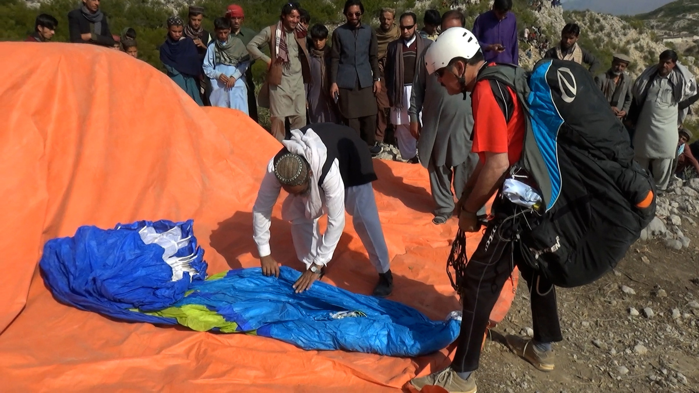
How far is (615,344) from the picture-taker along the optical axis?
3059mm

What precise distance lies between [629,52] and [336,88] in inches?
793

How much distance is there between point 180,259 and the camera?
3193 millimetres

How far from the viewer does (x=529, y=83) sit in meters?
2.12

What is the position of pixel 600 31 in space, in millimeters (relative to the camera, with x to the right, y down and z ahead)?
(10610, -6975, 22344)

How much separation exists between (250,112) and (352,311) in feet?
12.4

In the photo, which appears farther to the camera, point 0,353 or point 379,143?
point 379,143

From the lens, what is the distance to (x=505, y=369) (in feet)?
9.20

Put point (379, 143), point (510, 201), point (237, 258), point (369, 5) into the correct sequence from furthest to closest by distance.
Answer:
1. point (369, 5)
2. point (379, 143)
3. point (237, 258)
4. point (510, 201)

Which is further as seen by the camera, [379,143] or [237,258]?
[379,143]

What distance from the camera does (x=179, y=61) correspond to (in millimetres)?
5766

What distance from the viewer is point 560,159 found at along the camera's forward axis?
2.15 meters

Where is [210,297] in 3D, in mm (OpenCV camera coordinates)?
(-788, 571, 2994)

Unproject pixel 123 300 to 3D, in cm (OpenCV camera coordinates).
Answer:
(-121, 56, 283)

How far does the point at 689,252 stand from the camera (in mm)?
4227

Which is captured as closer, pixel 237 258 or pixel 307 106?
pixel 237 258

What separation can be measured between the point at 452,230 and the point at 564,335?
136cm

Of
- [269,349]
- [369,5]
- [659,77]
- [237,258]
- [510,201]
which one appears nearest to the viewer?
[510,201]

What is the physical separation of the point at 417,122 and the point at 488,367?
233cm

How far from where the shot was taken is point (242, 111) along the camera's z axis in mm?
5359

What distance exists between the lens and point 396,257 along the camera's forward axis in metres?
3.79

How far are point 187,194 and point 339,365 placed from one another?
2020 millimetres

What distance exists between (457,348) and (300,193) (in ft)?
3.57
